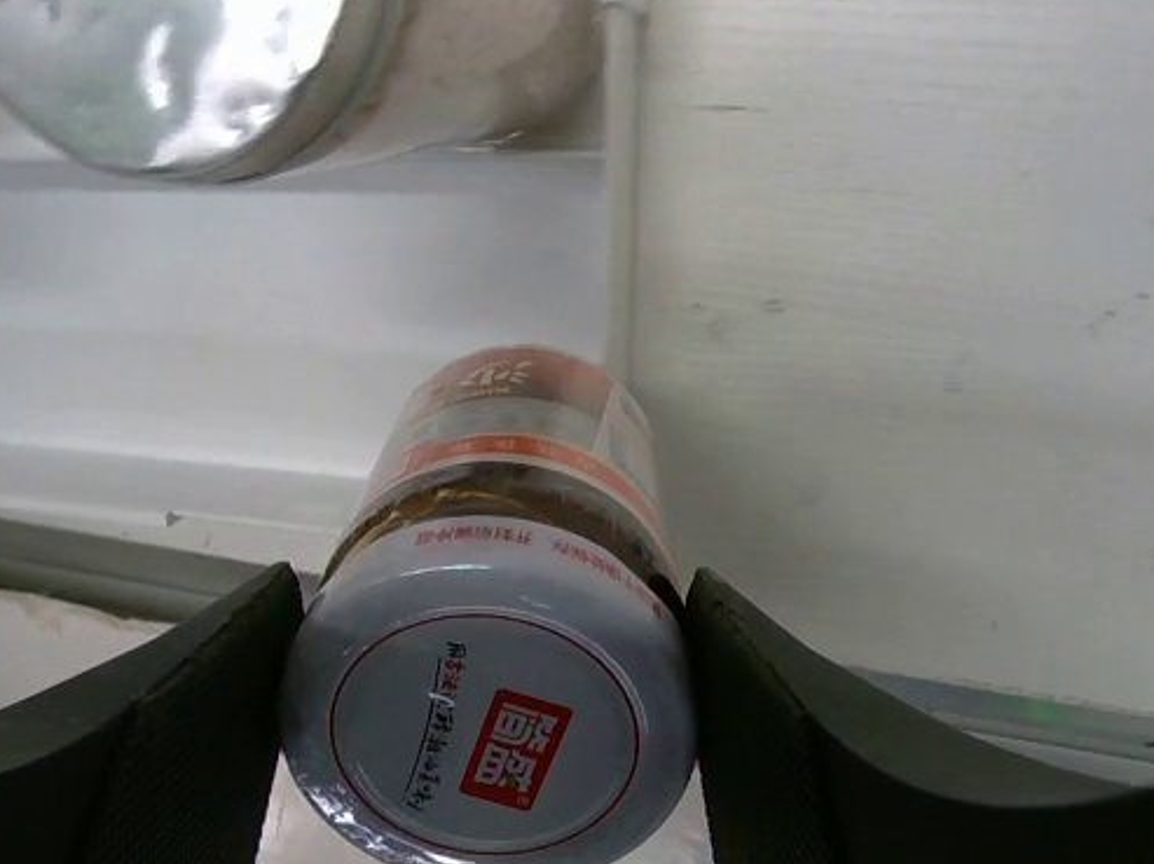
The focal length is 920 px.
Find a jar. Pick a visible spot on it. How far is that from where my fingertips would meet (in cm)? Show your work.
Where the fingertips would meet: pixel (493, 586), depth ≈ 14.9 cm
Jar: pixel (488, 710), depth ≈ 12.6 cm
Ahead = object depth − fingertip depth = 12.6 − 14.9 = -2.3 cm
Right of the fingertips ≈ 0.0 cm
Down from the fingertips ≈ 1.4 cm
Straight-line distance = √(ahead² + right² + down²) = √((-2.3)² + 0.0² + 1.4²) = 2.7 cm
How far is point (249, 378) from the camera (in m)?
0.292
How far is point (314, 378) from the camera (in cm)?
28.6
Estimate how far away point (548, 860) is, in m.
0.138
